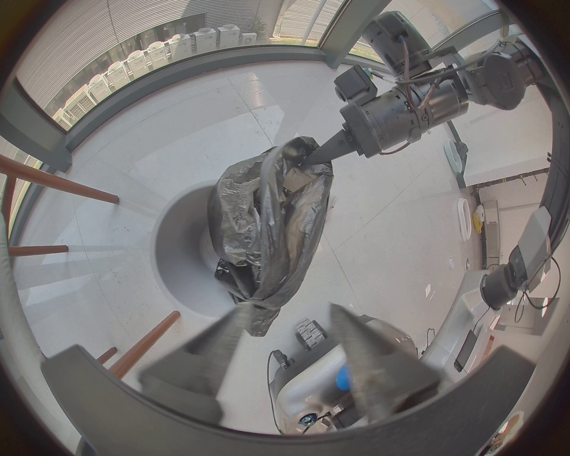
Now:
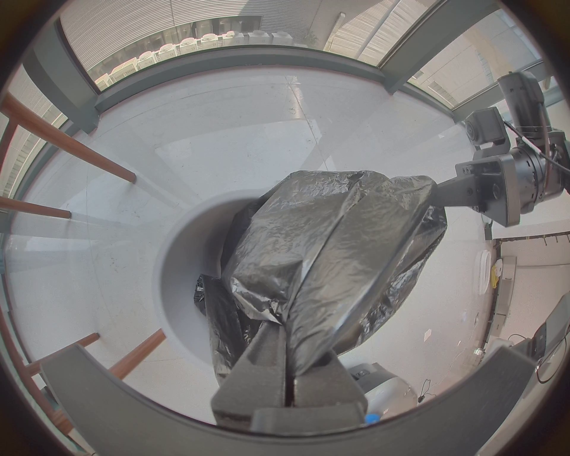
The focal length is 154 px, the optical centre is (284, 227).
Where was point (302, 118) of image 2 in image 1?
[248, 114]
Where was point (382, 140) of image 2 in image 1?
[328, 115]
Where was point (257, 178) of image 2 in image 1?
[218, 174]
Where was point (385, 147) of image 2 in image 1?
[332, 121]
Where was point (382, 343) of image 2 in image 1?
[367, 297]
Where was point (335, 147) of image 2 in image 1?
[283, 132]
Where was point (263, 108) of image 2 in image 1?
[213, 112]
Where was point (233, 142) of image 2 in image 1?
[192, 149]
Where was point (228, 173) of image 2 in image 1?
[193, 176]
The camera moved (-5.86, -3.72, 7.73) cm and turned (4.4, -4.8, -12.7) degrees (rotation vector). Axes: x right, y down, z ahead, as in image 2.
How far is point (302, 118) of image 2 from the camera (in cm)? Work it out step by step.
Match in image 1: (248, 114)
Lens distortion: too large to triangulate
Depth by eye ~ 45.3 cm
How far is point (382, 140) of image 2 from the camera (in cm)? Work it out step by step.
Match in image 1: (328, 115)
Lens distortion: too large to triangulate
Depth by eye ~ 53.4 cm
